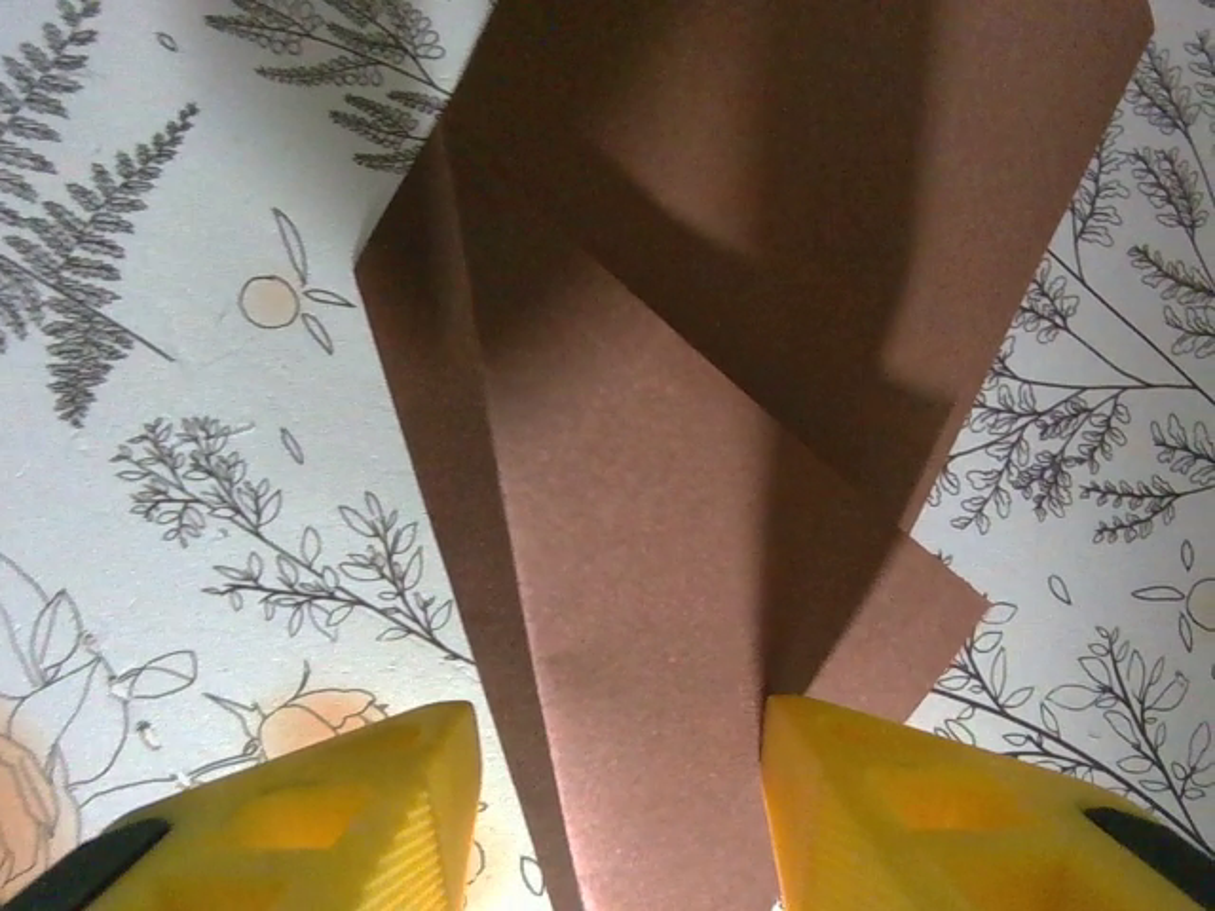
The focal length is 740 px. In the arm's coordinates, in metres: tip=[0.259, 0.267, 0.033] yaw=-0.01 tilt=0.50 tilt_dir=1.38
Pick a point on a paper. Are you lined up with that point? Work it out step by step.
Paper: pixel (646, 570)
Going straight down, the gripper lands at: (613, 711)
Offset right in the picture ≈ 0.005 m
Offset up in the picture ≈ 0.020 m
Picture right, in the arm's axes = (cos(yaw), sin(yaw)) = (cos(-0.01), sin(-0.01)) = (1.000, -0.010)
Picture up, in the arm's axes = (-sin(yaw), cos(yaw)) = (0.010, 1.000)
Move = offset right * picture right + offset up * picture up = 0.005 * (1.000, -0.010) + 0.020 * (0.010, 1.000) = (0.005, 0.020) m
Goal = tip + move = (0.259, 0.267) + (0.005, 0.020) = (0.264, 0.287) m
Length of the move = sqrt(0.005^2 + 0.020^2) = 0.021 m
Lined up (within 0.02 m)? 0.021 >= 0.02, so no
